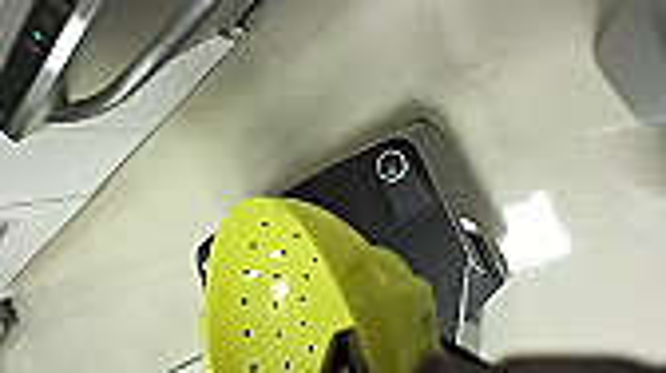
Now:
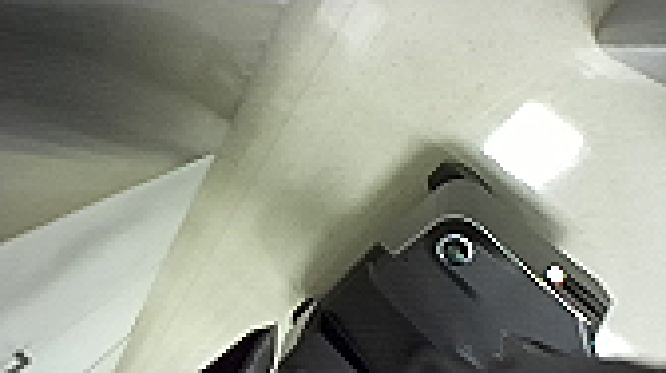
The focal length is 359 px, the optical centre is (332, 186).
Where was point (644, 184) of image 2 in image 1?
[586, 208]
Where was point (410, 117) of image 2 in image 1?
[412, 75]
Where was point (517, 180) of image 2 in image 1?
[479, 165]
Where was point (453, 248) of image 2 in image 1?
[391, 163]
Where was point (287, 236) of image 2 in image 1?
[263, 150]
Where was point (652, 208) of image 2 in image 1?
[585, 233]
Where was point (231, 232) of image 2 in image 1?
[217, 130]
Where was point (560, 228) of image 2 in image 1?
[500, 224]
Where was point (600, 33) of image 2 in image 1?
[600, 53]
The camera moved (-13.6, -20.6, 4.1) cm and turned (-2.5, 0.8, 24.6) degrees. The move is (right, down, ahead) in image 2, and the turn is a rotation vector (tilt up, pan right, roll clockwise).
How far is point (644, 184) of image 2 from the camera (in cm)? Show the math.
Same point in image 1: (586, 208)
Lens distortion: small
Corrected for the turn = (586, 208) rotated by (2.5, -0.8, -24.6) degrees = (563, 87)
Parallax in y = 87 - 184 = -97 px
Pixels from centre = 87 - 186 = -99 px
Depth = (focal length * move down - pixels from centre * move ahead) / parallax = (359 * (-20.6) - (-99) * 4.1) / (-97) = (-7395.4 - (-405.9)) / (-97) = -6989.5 / (-97) = 72.1 cm
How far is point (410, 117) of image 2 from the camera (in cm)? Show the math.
Same point in image 1: (412, 75)
Lens distortion: small
Corrected for the turn = (412, 75) rotated by (2.5, -0.8, -24.6) degrees = (351, 36)
Parallax in y = 36 - 117 = -81 px
Pixels from centre = 36 - 186 = -150 px
Depth = (focal length * move down - pixels from centre * move ahead) / parallax = (359 * (-20.6) - (-150) * 4.1) / (-81) = (-7395.4 - (-615)) / (-81) = -6780.4 / (-81) = 83.7 cm
